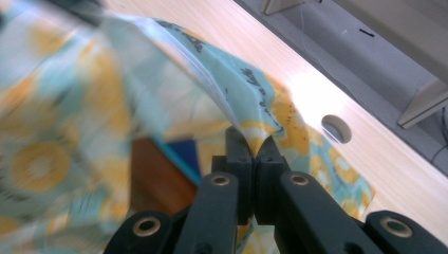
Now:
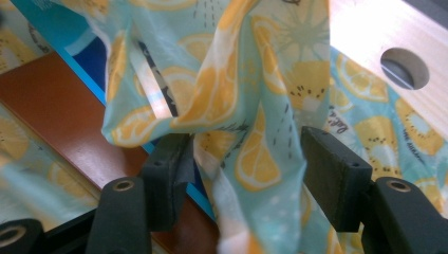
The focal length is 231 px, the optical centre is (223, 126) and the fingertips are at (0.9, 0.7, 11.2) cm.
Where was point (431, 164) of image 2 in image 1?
[351, 189]
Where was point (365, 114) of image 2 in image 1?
[310, 153]
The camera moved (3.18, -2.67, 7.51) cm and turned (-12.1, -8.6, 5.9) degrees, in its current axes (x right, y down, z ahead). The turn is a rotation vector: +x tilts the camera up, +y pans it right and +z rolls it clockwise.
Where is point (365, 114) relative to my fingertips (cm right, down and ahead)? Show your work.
Match in image 1: (310, 153)
Lens distortion: small, but the point shifts too little to triangulate reliably
Depth ≈ 20.2 cm
Right of the camera = (x - centre x) * depth / focal length = (365 - 223) * 20.2 / 231 = 12.4 cm
Down from the camera = (y - centre y) * depth / focal length = (114 - 126) * 20.2 / 231 = -1.0 cm
From the fingertips = (right, down, depth) - fingertips = (12.4, -1.0, 20.2) - (0.9, 0.7, 11.2) = (11.5, -1.7, 9.0) cm
Is that point where the fingertips would close? no
